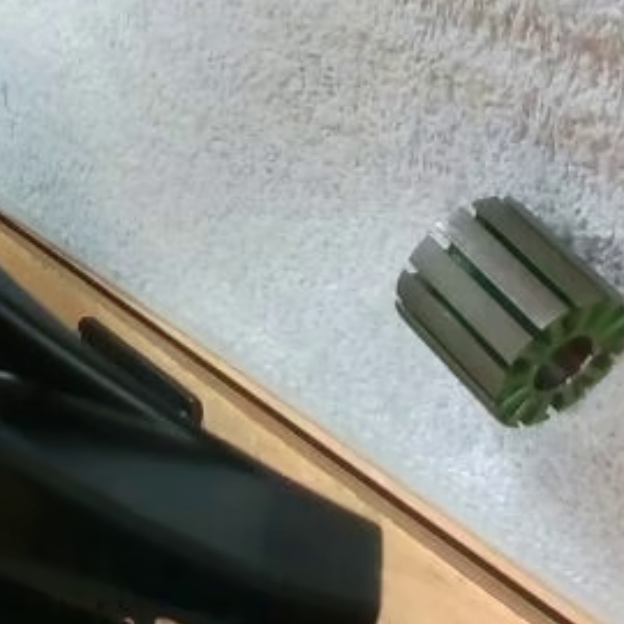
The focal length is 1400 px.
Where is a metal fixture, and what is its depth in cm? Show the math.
Position in the image: (516, 315)
Edge pixels: (440, 229), (588, 388)
Span in pixels = √((588 − 440)² + (388 − 229)²) = 217 px
Real span ≈ 5.3 cm
Distance from the camera = focal length × real span / span in pixels = 1400 × 5.3 / 217 = 34.2 cm
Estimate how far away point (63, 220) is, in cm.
54.5
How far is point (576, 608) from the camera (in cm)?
36.0
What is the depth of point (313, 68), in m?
0.422
